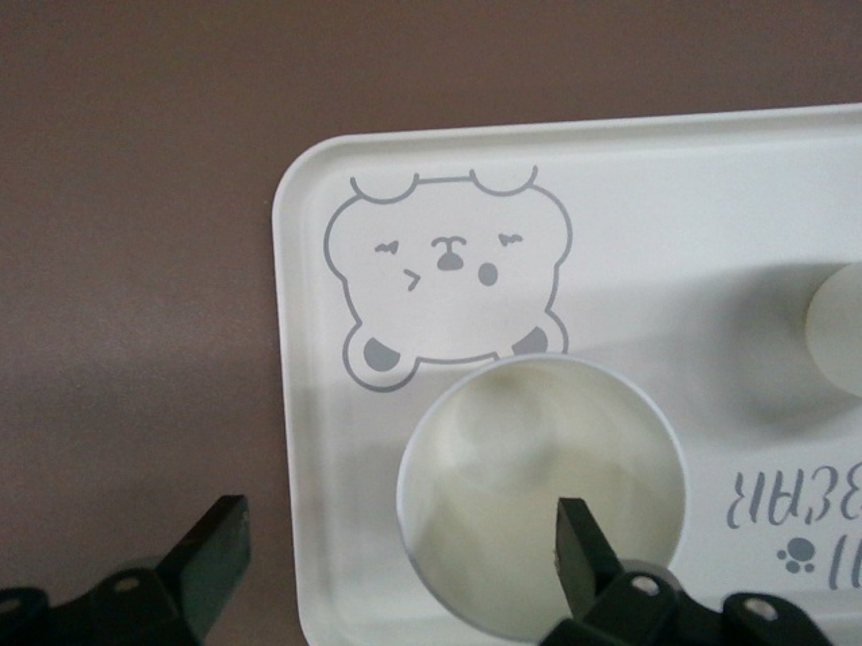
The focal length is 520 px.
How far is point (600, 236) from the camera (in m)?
0.220
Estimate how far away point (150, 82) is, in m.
0.222
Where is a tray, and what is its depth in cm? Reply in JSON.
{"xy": [660, 249], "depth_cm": 21.9}
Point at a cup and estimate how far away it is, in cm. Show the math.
Pixel: (833, 322)
Edges: (833, 275), (833, 382)
Size in pixels = 382 - 275 = 107 px
Actual size ~ 4.4 cm
Depth = focal length * actual size / size in pixels = 520 * 4.4 / 107 = 21.4 cm
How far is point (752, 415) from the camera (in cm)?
21.9
